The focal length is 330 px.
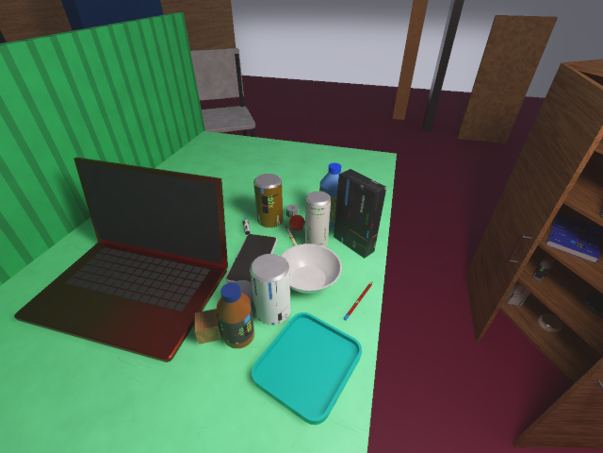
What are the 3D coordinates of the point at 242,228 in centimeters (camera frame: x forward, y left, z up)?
(81.4, 14.7, -0.6)

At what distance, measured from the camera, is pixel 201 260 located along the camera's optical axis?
2.290 feet

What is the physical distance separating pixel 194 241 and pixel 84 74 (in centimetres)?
49.2

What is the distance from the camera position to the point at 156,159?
1064 mm

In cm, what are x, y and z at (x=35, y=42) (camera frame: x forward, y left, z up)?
(65.4, 53.4, 36.7)

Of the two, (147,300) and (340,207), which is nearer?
(147,300)

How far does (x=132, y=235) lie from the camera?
28.25 inches

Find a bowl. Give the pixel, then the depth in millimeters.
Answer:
[312, 267], 703 millimeters

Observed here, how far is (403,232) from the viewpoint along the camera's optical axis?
2022 mm

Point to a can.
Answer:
(317, 218)

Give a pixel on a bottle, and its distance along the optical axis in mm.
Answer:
[236, 316], 506 mm

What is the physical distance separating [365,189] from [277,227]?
0.27m

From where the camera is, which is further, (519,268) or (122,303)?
(519,268)

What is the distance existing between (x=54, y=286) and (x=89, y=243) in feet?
0.48

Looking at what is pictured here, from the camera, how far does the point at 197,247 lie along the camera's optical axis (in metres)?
0.68

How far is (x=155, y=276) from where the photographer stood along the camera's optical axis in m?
0.67

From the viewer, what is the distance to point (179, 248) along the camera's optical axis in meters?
0.70

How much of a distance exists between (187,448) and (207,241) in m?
0.35

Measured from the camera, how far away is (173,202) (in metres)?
0.65

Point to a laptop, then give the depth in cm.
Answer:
[139, 260], 70.6 cm
